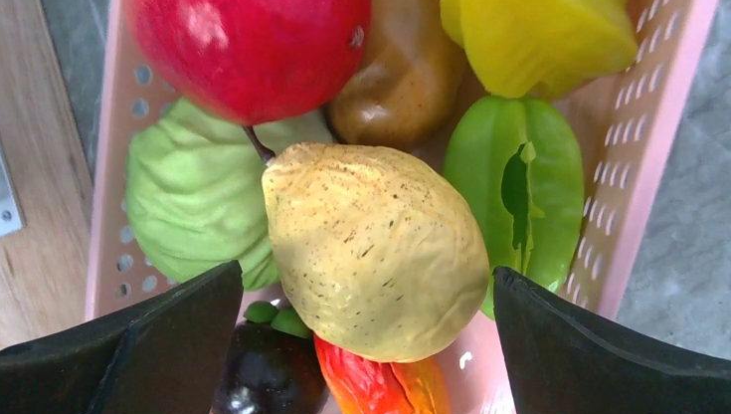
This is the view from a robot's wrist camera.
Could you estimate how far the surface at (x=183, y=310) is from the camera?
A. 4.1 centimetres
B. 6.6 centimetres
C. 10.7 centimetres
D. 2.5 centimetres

C

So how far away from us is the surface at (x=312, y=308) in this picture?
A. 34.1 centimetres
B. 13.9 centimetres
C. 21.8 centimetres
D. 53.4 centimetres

B

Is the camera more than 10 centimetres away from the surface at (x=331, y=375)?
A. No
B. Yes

B

